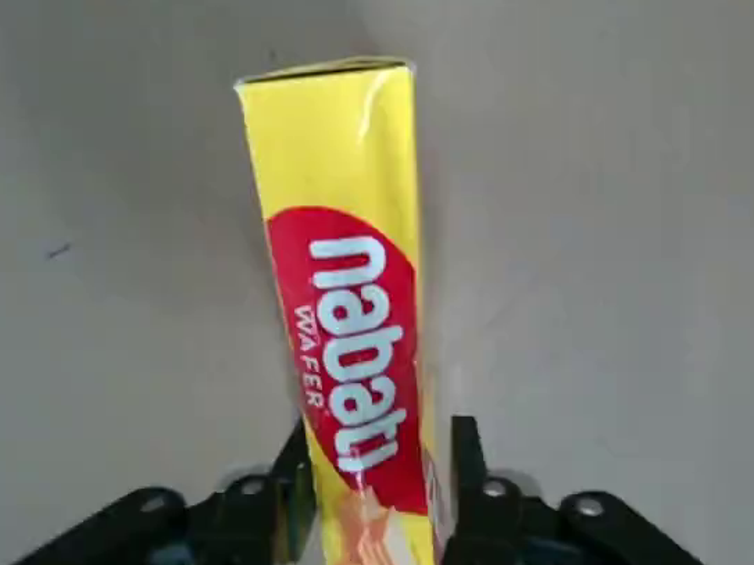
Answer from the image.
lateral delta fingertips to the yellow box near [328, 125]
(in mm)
left: 9 millimetres
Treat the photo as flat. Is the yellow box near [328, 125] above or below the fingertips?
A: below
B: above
B
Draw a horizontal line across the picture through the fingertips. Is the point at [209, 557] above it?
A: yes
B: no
B
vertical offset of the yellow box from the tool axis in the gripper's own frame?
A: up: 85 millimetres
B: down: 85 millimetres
A
